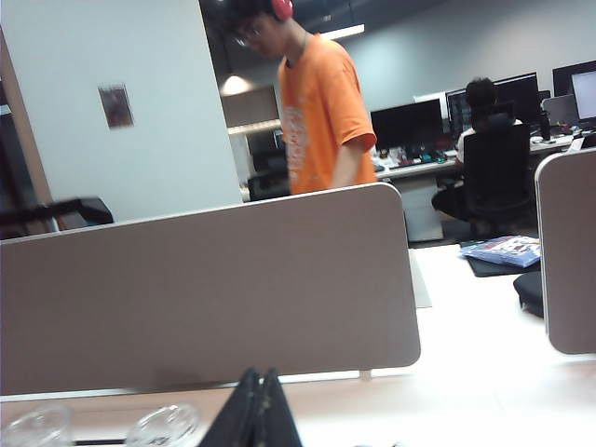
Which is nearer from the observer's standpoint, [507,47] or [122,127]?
[122,127]

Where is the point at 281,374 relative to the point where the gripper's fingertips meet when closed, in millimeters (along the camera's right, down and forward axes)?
(-31, 243, 684)

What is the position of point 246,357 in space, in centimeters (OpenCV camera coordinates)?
(-10.5, 24.8, 78.0)

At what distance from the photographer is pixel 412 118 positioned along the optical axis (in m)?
3.96

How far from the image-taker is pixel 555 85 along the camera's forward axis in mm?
4157

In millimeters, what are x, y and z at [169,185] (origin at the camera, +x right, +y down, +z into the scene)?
(-739, -200, 2334)

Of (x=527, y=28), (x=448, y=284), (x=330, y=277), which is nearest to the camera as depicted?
(x=330, y=277)

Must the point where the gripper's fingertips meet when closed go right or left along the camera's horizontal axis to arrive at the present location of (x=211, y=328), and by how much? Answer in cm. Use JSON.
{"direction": "left", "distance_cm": 15.8}

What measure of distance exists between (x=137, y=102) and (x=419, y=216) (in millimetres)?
2631

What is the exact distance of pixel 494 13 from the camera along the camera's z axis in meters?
4.48

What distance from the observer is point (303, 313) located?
0.74 meters

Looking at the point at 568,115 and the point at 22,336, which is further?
the point at 568,115

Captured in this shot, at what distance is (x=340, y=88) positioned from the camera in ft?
4.20

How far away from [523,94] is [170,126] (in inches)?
120.23

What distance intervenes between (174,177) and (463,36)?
375.8cm

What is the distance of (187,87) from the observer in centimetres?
230.5

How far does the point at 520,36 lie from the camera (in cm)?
444.8

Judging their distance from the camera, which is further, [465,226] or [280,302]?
[465,226]

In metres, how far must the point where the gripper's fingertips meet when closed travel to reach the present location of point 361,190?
0.59

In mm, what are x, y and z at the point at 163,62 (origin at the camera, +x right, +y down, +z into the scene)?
(-733, -835, 2229)

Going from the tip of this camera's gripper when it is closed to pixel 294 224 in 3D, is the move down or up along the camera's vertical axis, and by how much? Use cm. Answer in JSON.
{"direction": "up", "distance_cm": 3.3}

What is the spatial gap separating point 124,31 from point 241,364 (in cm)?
197.0

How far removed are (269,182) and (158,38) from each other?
4.176 ft

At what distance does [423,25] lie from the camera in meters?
4.69

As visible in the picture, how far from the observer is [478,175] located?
2.96 m

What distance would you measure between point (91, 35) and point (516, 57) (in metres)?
4.17

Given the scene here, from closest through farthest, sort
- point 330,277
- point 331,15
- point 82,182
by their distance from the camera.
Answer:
point 330,277
point 82,182
point 331,15
